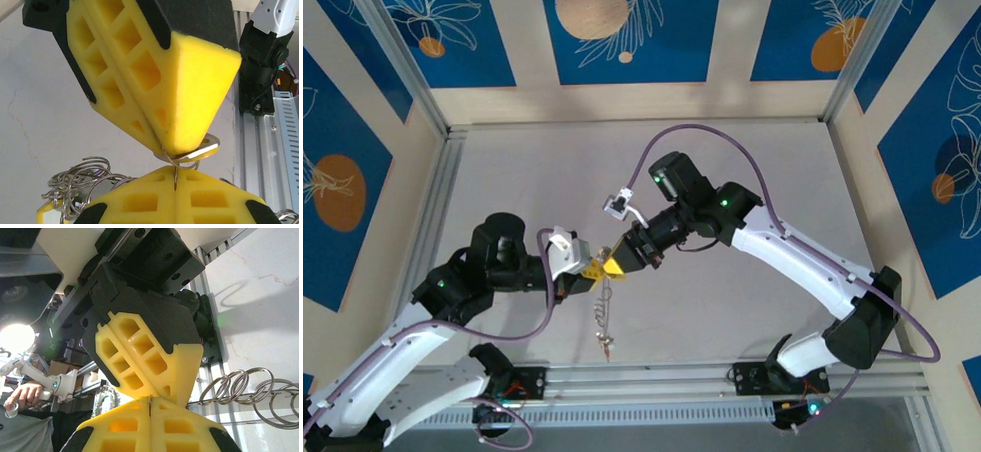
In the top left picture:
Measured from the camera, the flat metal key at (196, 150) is 0.077 m away.
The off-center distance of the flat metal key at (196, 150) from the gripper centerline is 0.007 m to the right.
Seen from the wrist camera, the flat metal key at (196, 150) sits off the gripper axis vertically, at 0.022 m up.
